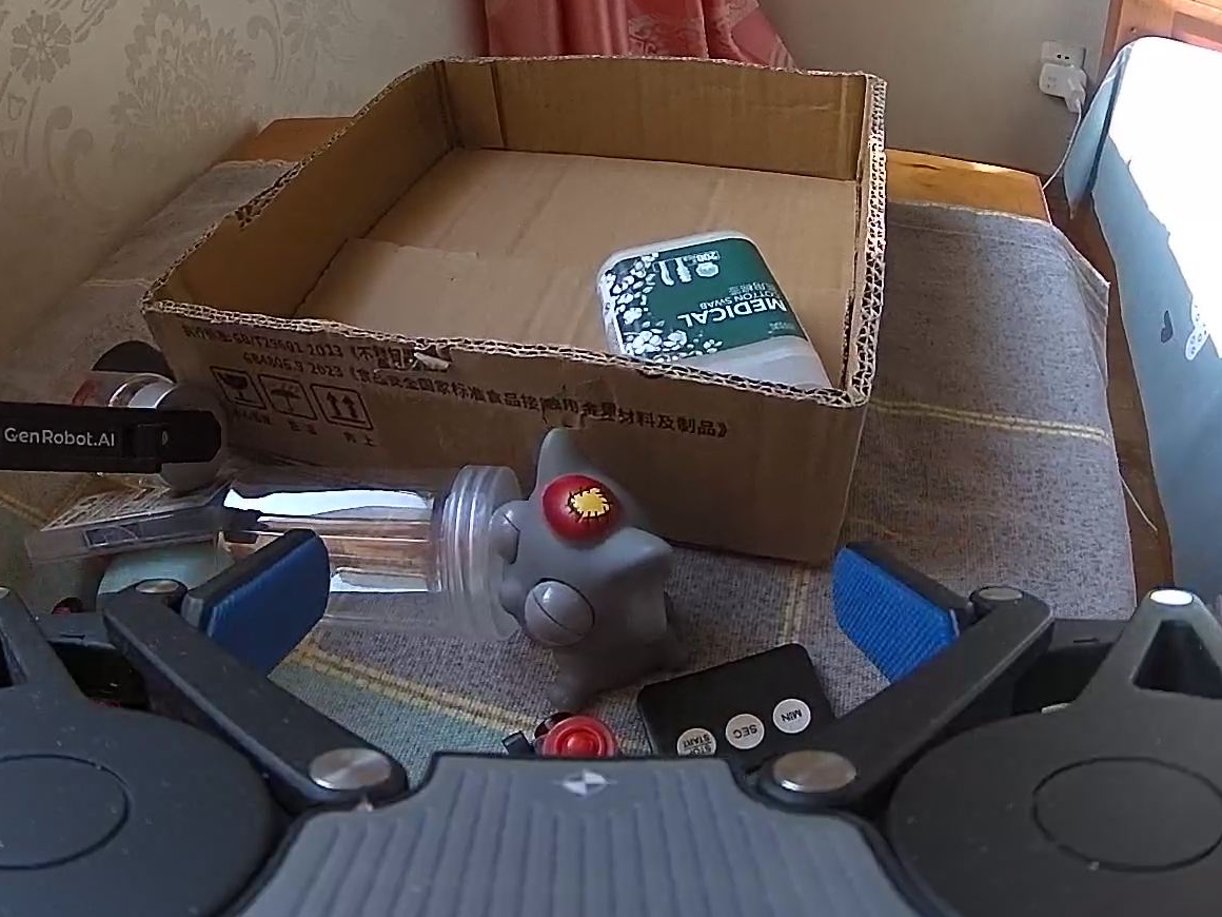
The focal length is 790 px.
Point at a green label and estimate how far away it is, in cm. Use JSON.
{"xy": [712, 296], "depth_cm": 26.1}
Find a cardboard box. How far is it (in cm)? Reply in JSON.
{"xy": [401, 306], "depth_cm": 34.5}
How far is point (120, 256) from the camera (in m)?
0.446
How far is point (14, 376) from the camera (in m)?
0.359
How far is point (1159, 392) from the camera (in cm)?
76.1
